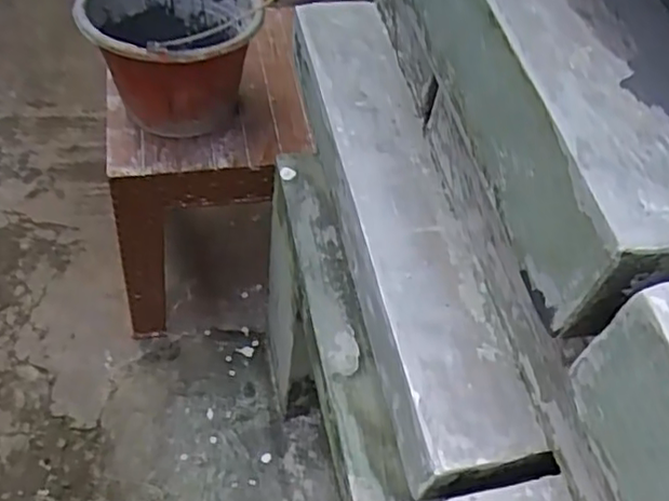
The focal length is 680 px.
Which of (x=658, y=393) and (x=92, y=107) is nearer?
(x=658, y=393)

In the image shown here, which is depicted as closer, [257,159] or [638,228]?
[638,228]

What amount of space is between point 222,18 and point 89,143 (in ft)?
2.378

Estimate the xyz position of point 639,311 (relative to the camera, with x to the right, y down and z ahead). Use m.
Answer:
(0.107, 0.022, 0.239)

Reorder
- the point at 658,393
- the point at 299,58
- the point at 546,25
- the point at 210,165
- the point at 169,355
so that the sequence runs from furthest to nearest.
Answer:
1. the point at 169,355
2. the point at 210,165
3. the point at 299,58
4. the point at 546,25
5. the point at 658,393

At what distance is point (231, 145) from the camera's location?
1123mm

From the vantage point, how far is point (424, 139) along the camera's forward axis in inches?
26.09

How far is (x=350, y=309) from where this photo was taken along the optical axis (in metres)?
0.871

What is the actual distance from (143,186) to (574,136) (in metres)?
0.920

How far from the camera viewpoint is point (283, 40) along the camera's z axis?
1.332 m

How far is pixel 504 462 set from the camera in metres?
0.488

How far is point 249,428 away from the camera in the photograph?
1289 millimetres

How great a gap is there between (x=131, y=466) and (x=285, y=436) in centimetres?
28.0

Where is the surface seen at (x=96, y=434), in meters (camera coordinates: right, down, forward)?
(-0.438, 0.339, 1.281)

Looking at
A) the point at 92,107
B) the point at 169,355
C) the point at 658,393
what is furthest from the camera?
the point at 92,107

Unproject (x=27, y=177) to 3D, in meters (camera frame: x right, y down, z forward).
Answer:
(-0.723, -0.172, 1.622)

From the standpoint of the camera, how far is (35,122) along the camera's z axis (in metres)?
1.687

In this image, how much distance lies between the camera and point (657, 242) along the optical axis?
0.809ft

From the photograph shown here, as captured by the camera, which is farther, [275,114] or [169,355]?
[169,355]

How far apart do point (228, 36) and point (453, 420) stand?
29.36 inches

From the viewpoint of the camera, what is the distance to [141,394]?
132.5 cm

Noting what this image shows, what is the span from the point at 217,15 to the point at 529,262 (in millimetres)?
917

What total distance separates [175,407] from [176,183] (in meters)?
0.459
